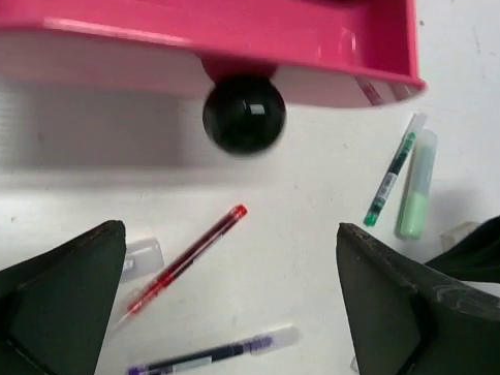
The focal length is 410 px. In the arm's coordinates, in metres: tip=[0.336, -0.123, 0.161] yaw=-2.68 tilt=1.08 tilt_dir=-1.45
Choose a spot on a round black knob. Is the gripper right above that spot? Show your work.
Round black knob: at (245, 116)
Where the gripper would land: (120, 228)
Gap right in the image: about -0.002 m
Gap up in the image: about 0.039 m
Image right, in the arm's axes = (cos(yaw), sin(yaw)) = (cos(-2.68), sin(-2.68)) = (-0.895, -0.445)
Image up, in the arm's axes = (-sin(yaw), cos(yaw)) = (0.445, -0.895)
Move = gap right * image right + gap up * image up = -0.002 * (-0.895, -0.445) + 0.039 * (0.445, -0.895) = (0.019, -0.034) m
Target = tip + move = (0.336, -0.123) + (0.019, -0.034) = (0.355, -0.157) m
Distance to move = sqrt(0.019^2 + (-0.034)^2) = 0.039 m
Lined up (within 0.02 m)? 0.039 >= 0.02, so no
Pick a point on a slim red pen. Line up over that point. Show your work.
Slim red pen: at (189, 259)
Where the gripper would land: (120, 228)
Gap right in the image: about 0.050 m
Gap up in the image: about -0.024 m
Image right, in the arm's axes = (cos(yaw), sin(yaw)) = (cos(-2.68), sin(-2.68)) = (-0.895, -0.445)
Image up, in the arm's axes = (-sin(yaw), cos(yaw)) = (0.445, -0.895)
Move = gap right * image right + gap up * image up = 0.050 * (-0.895, -0.445) + (-0.024) * (0.445, -0.895) = (-0.055, -0.001) m
Target = tip + move = (0.336, -0.123) + (-0.055, -0.001) = (0.281, -0.124) m
Distance to move = sqrt((-0.055)^2 + (-0.001)^2) = 0.055 m
Lined up already (within 0.02 m)? 0.055 >= 0.02, so no
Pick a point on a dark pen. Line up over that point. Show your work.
Dark pen: at (199, 358)
Where the gripper would land: (120, 228)
Gap right in the image: about 0.060 m
Gap up in the image: about -0.096 m
Image right, in the arm's axes = (cos(yaw), sin(yaw)) = (cos(-2.68), sin(-2.68)) = (-0.895, -0.445)
Image up, in the arm's axes = (-sin(yaw), cos(yaw)) = (0.445, -0.895)
Move = gap right * image right + gap up * image up = 0.060 * (-0.895, -0.445) + (-0.096) * (0.445, -0.895) = (-0.096, 0.059) m
Target = tip + move = (0.336, -0.123) + (-0.096, 0.059) = (0.240, -0.064) m
Distance to move = sqrt((-0.096)^2 + 0.059^2) = 0.113 m
Lined up already (within 0.02 m)? 0.113 >= 0.02, so no
